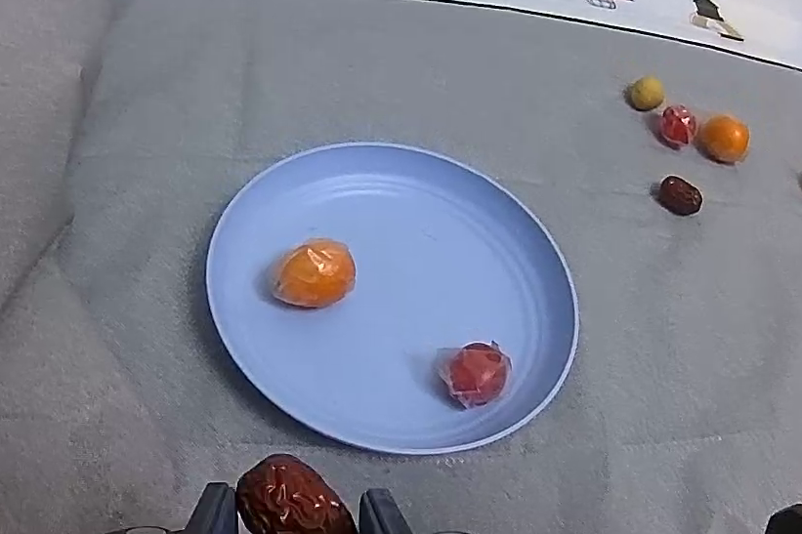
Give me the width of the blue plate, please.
Somewhere near 19.8 cm.
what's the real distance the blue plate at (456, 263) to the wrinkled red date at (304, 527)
I get 29.2 cm.
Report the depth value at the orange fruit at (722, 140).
Around 47.6 cm.
